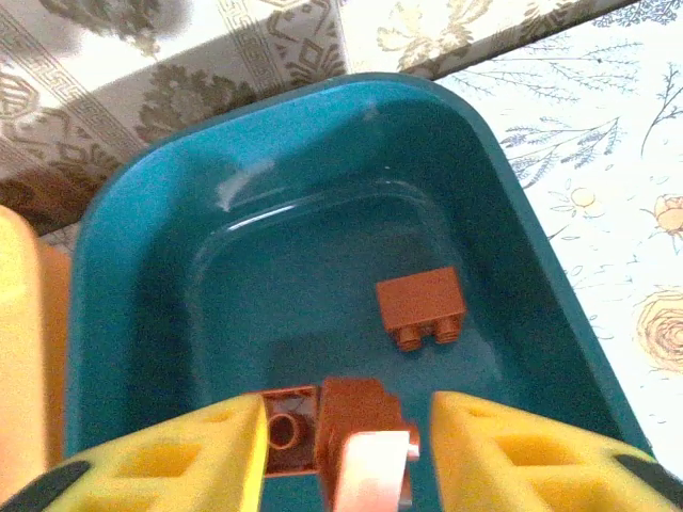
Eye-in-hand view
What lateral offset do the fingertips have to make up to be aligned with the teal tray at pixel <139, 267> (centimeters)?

left 9.1 centimeters

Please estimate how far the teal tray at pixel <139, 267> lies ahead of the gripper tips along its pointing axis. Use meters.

roughly 0.095 meters

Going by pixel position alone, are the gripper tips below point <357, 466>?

no

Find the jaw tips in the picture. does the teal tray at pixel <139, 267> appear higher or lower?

higher

